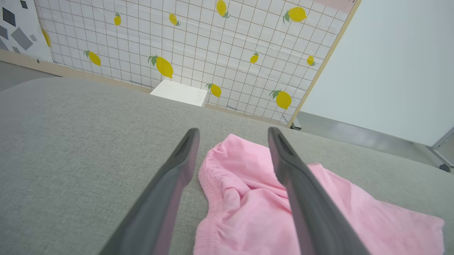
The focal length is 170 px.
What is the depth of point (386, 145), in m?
1.133
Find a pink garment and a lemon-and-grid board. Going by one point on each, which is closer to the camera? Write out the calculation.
Pink garment: pixel (246, 227), depth ≈ 15.1 cm
Lemon-and-grid board: pixel (240, 49), depth ≈ 72.3 cm
Compare the depths: 15.1 < 72.3
Closer: pink garment
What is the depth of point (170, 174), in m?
0.073
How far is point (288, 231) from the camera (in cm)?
15.3
